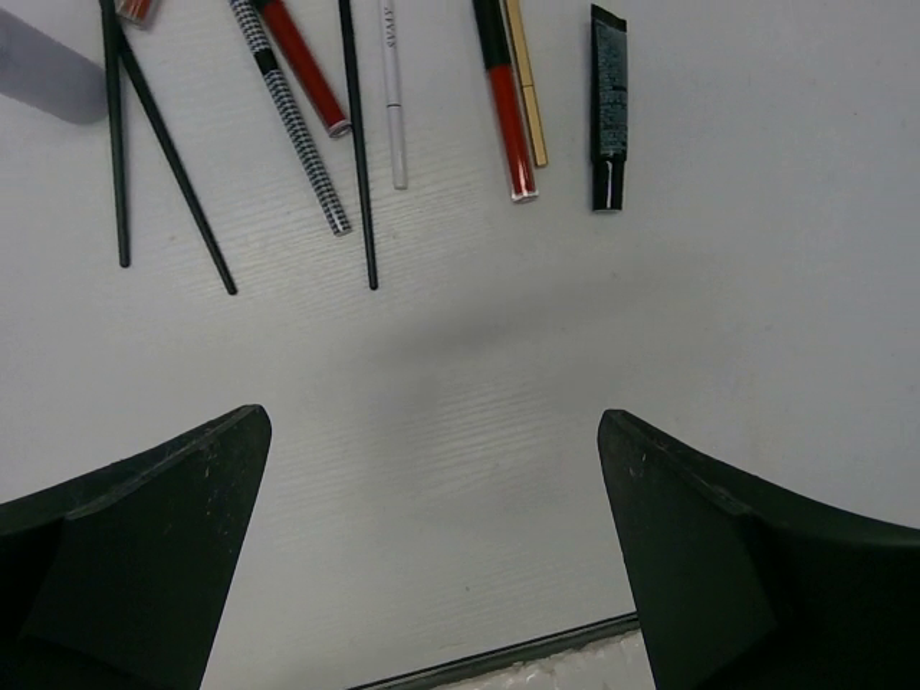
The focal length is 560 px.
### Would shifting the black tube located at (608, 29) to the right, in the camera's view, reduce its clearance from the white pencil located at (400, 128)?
no

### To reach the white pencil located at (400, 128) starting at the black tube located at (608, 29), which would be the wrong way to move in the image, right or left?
right

